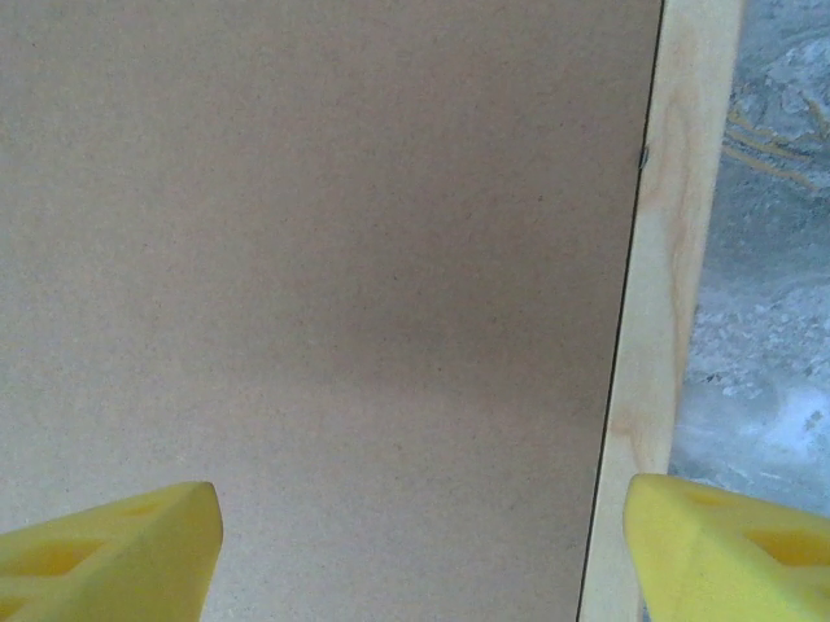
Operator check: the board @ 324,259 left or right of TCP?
Left

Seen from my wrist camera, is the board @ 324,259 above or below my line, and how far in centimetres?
Up 2.4 centimeters

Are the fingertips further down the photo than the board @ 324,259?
Yes

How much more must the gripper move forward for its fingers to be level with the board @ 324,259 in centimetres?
Roughly 6.8 centimeters

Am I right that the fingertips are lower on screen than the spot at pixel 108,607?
No

